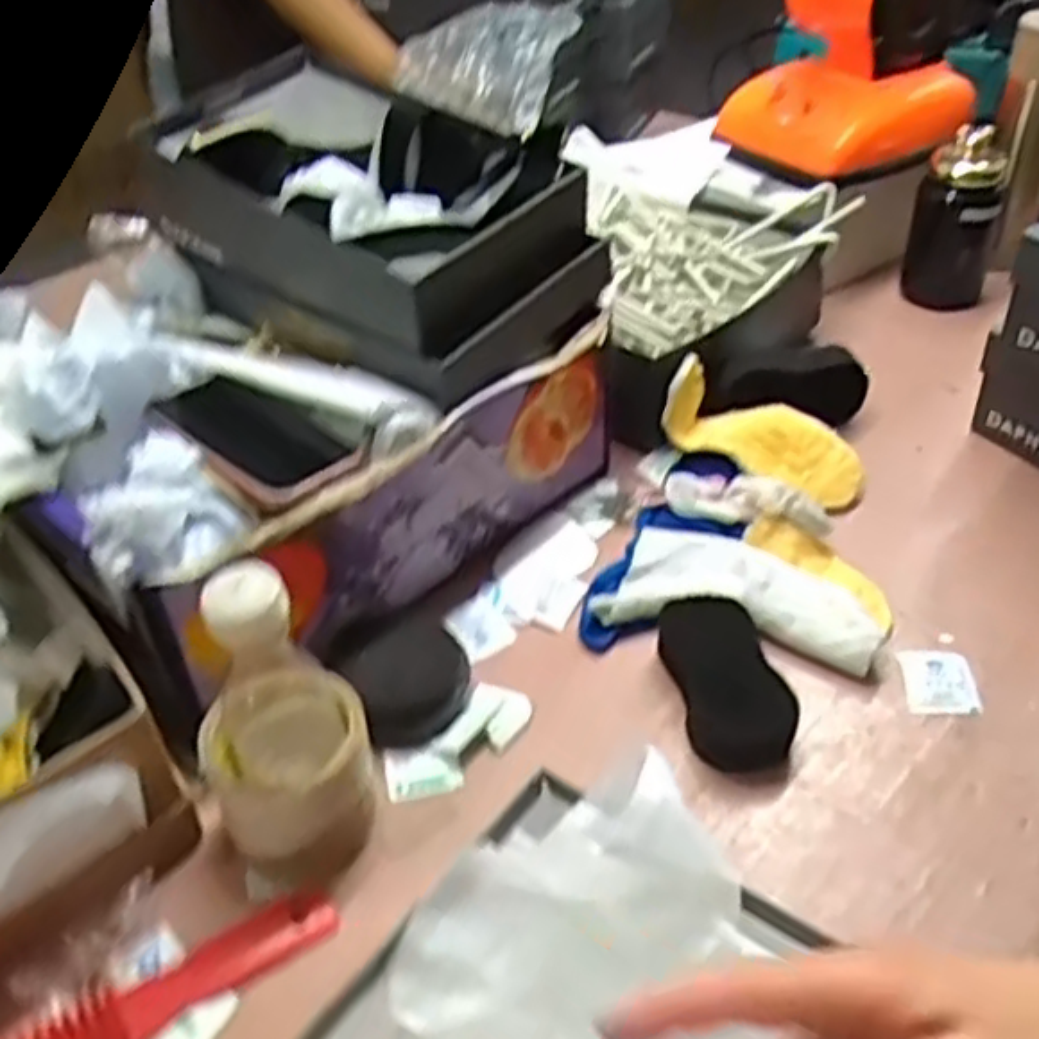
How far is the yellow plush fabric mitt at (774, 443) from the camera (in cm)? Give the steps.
Edges: (667, 391), (861, 495)
Actual size: about 17.1 cm
Size in the image = sqrt((861 - 667)^2 + (495 - 391)^2) = 220 px
Focal length: about 1060 px
Distance = focal length * actual size / size in the image = 1060 * 17.1 / 220 = 82.4 cm
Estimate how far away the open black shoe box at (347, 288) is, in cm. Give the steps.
Edges: (155, 153), (577, 327)
Actual size: about 33.5 cm
Size in the image = sqrt((577 - 155)^2 + (327 - 153)^2) = 456 px
Distance = focal length * actual size / size in the image = 1060 * 33.5 / 456 = 77.9 cm
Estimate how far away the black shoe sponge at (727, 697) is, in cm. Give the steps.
Edges: (700, 598), (760, 772)
Actual size: about 12.0 cm
Size in the image = sqrt((760 - 700)^2 + (772 - 598)^2) = 184 px
Distance = focal length * actual size / size in the image = 1060 * 12.0 / 184 = 69.1 cm
